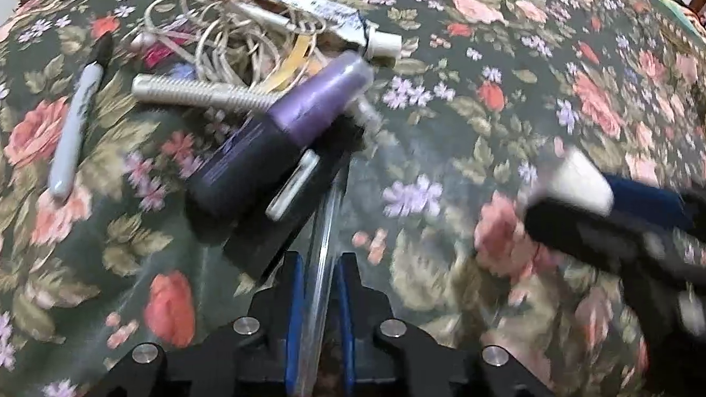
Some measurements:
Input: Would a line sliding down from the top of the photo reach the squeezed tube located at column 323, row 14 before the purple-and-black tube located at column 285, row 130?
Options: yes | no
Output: yes
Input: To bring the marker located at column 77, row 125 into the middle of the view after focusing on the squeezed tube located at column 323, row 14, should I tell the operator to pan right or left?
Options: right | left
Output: left
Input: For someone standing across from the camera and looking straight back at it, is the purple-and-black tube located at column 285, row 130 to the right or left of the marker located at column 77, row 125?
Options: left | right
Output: left
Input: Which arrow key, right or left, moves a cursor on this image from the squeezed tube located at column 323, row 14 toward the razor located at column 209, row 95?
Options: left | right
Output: left
